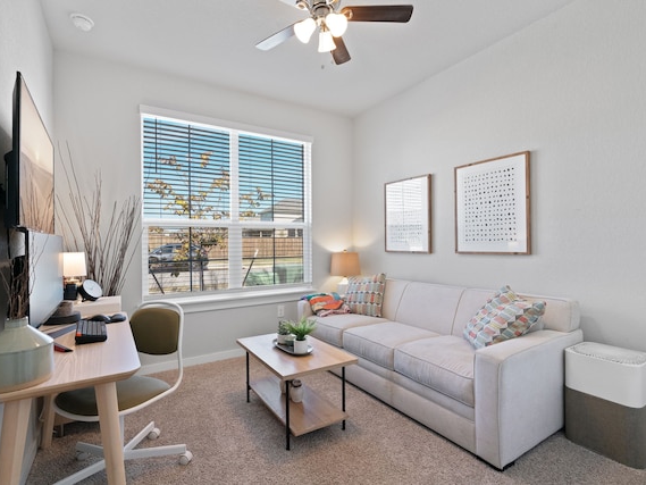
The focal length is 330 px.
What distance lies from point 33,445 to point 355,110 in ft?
13.8

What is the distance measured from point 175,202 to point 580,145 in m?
3.39

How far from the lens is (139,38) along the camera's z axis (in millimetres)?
2590

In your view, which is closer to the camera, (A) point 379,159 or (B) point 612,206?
(B) point 612,206

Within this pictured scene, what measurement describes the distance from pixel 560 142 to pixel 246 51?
2.55 metres

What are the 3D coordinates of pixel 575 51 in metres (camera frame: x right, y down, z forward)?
(1.73, -1.32, 2.35)

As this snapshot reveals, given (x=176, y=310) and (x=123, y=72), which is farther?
(x=123, y=72)

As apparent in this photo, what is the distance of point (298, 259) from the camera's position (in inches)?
161

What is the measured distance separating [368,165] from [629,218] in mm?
2577

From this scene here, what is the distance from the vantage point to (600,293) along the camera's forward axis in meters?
2.25

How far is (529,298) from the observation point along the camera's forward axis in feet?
7.93

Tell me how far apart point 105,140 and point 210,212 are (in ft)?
3.68

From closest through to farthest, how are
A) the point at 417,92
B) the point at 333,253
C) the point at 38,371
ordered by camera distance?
the point at 38,371, the point at 417,92, the point at 333,253

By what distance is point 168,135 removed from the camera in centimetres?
323

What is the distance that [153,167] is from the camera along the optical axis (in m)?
3.17

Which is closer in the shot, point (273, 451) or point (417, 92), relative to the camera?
point (273, 451)

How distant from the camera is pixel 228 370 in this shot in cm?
309

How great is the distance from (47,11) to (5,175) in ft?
5.32

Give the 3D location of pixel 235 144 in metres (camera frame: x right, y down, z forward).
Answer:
(-0.96, -1.07, 3.59)

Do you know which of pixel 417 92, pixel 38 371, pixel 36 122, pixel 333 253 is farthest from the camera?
pixel 333 253

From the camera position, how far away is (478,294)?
8.79 feet

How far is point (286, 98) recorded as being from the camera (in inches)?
148

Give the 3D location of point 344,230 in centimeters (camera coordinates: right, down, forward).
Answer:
(28, -16, 435)
